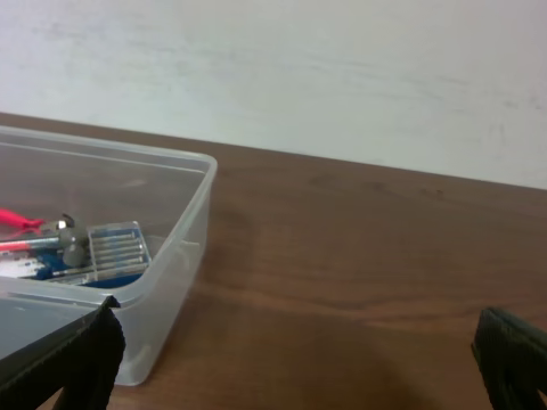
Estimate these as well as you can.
distance from the point at column 320, row 125 to the point at column 172, row 60? Report lengths in centimeters. Answer in a sentence.
Answer:
Between the point at column 320, row 125 and the point at column 172, row 60, the distance is 24.1 cm.
camera to the point at column 14, row 358 distance pls
Report lengths in centimeters. Answer in a sentence.
Answer:
Measured from the camera, the point at column 14, row 358 is 7.1 cm away.
Which of the point at column 536, row 253 and the point at column 320, row 125 is at the front, depth-wise? Answer in a sentence.
Answer:
In this photo, of the point at column 536, row 253 and the point at column 320, row 125, the one closer to the camera is the point at column 536, row 253.
distance camera the point at column 125, row 161
Report lengths in centimeters. Answer in a sentence.
Answer:
The camera is separated from the point at column 125, row 161 by 35.4 cm.
Is the camera more than 100 cm away from the point at column 172, row 60?
Answer:
Nope.
